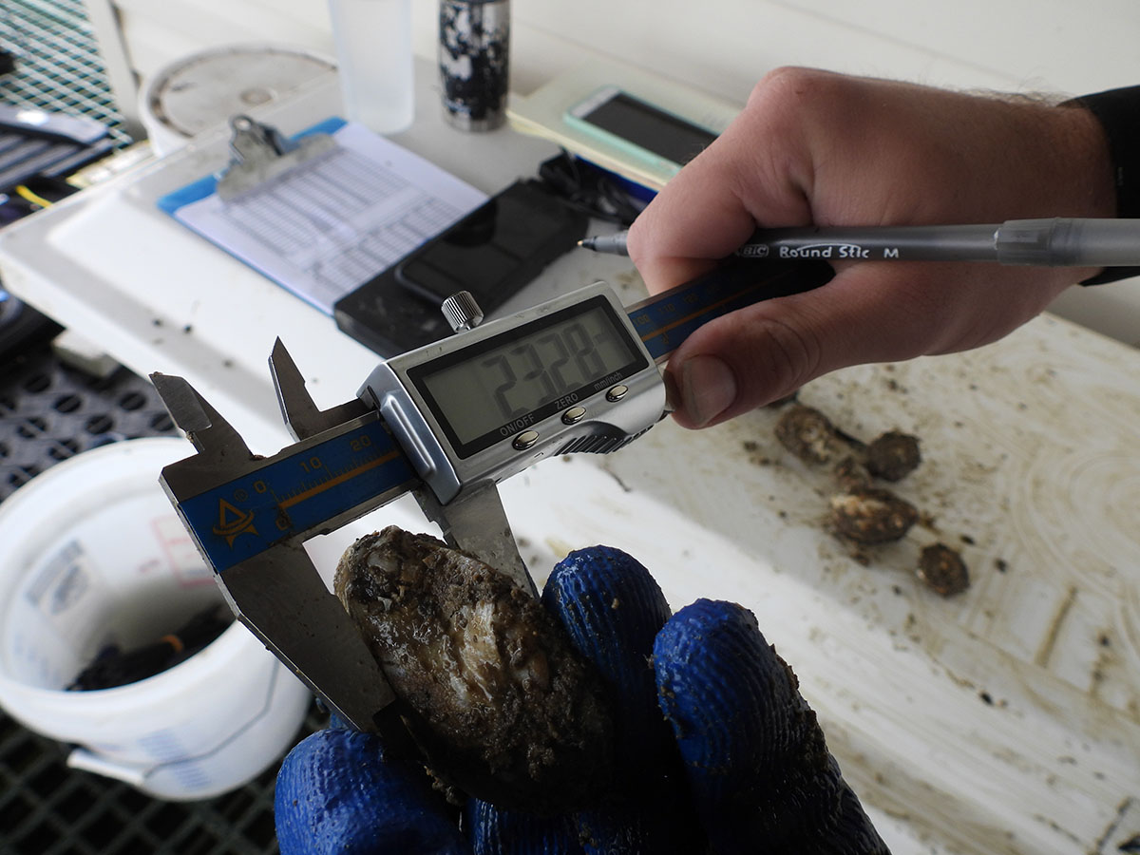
lens-to-white phone near (639,127) distance: 74.7 centimetres
range to the silver clipboard clip near (264,155): 73.4 centimetres
distant one of the smartphone near (463,266), point (1110,129): the smartphone near (463,266)
dist point (1107,646) to the smartphone near (463,266): 48.9 centimetres
